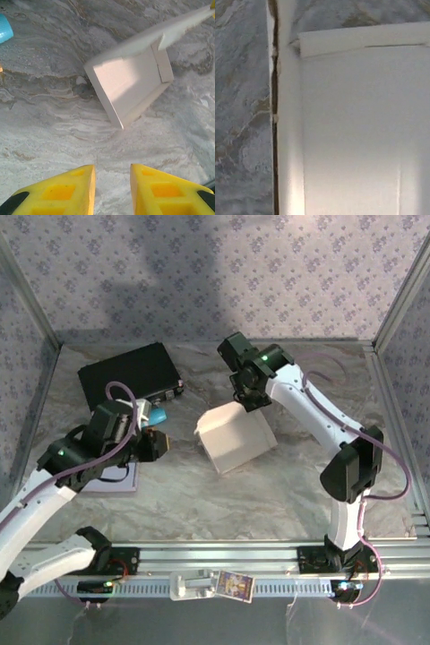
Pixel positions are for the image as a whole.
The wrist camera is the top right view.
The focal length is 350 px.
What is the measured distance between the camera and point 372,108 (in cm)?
26.3

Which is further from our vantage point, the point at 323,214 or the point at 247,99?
the point at 247,99

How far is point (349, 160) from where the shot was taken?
0.879 ft

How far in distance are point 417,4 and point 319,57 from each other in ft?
0.246

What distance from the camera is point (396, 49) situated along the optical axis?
258 mm

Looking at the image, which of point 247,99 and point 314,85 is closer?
point 314,85

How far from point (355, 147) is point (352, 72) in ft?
0.180

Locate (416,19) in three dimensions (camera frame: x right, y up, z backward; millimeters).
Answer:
(63, 60, -259)

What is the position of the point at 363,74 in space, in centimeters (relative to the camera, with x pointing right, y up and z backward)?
(2.8, 2.4, -26.2)

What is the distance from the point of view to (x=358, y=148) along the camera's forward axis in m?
0.267

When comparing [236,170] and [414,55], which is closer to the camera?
[414,55]

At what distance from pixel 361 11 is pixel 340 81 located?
0.173 ft

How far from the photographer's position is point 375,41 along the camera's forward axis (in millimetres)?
255

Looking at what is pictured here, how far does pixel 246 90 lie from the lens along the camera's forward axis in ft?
0.990

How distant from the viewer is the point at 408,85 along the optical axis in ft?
0.853

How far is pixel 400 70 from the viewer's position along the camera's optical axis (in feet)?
0.851

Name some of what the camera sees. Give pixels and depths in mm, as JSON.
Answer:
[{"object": "box", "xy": [394, 164], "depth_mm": 266}]

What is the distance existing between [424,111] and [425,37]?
5.1cm
